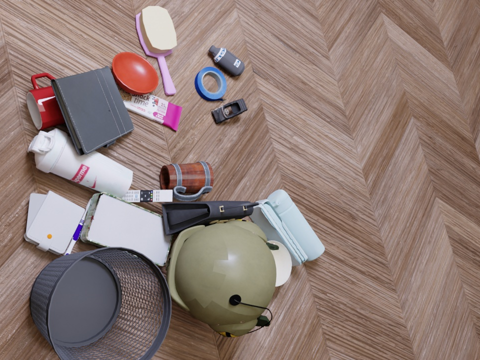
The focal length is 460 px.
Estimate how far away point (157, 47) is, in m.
1.150
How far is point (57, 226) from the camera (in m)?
0.942
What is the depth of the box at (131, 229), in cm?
102.6
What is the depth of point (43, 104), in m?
0.952
